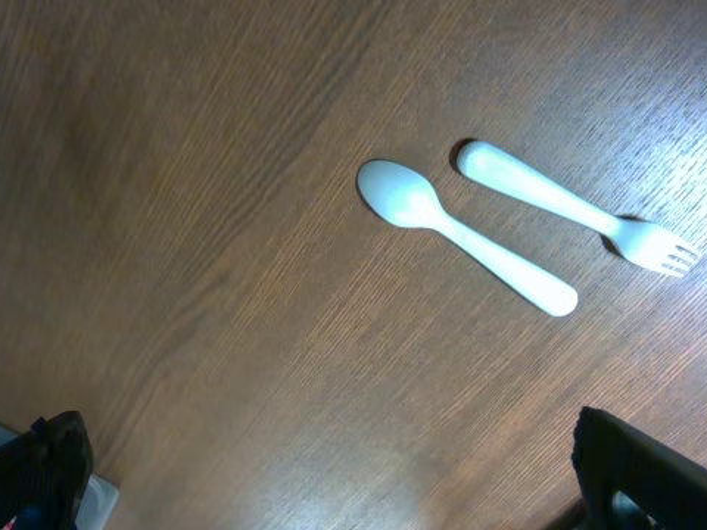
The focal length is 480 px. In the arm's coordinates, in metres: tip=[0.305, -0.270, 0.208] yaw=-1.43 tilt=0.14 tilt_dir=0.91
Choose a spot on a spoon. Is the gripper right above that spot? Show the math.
Spoon: at (398, 192)
Going straight down, the gripper lands at: (355, 208)
Offset right in the image ≈ 0.025 m
Offset up in the image ≈ 0.013 m
Image right, in the arm's axes = (cos(yaw), sin(yaw)) = (cos(-1.43), sin(-1.43)) = (0.140, -0.990)
Image up, in the arm's axes = (-sin(yaw), cos(yaw)) = (0.990, 0.140)
Move = offset right × image right + offset up × image up = 0.025 × (0.140, -0.990) + 0.013 × (0.990, 0.140) = (0.016, -0.023) m
New position = tip + move = (0.305, -0.270) + (0.016, -0.023) = (0.321, -0.293) m
Distance to move = √(0.016² + (-0.023)²) = 0.028 m
Lined up (within 0.02 m)? 0.028 ≥ 0.02, so no
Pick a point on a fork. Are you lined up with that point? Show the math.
Fork: at (653, 248)
Going straight down, the gripper lands at: (355, 208)
Offset right in the image ≈ 0.174 m
Offset up in the image ≈ -0.017 m
Image right, in the arm's axes = (cos(yaw), sin(yaw)) = (cos(-1.43), sin(-1.43)) = (0.140, -0.990)
Image up, in the arm's axes = (-sin(yaw), cos(yaw)) = (0.990, 0.140)
Move = offset right × image right + offset up × image up = 0.174 × (0.140, -0.990) + (-0.017) × (0.990, 0.140) = (0.008, -0.175) m
New position = tip + move = (0.305, -0.270) + (0.008, -0.175) = (0.313, -0.445) m
Distance to move = √(0.008² + (-0.175)²) = 0.175 m
Lined up (within 0.02 m)? 0.175 ≥ 0.02, so no
